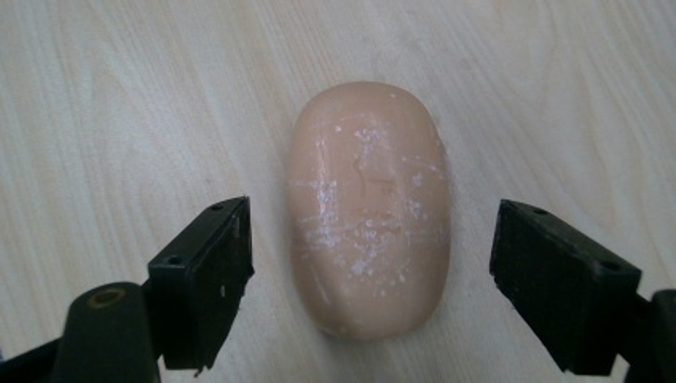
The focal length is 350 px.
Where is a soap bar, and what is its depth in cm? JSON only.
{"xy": [369, 195], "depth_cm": 11.6}
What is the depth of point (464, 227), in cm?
14.0
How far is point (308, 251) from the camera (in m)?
0.115
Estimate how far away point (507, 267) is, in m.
0.089
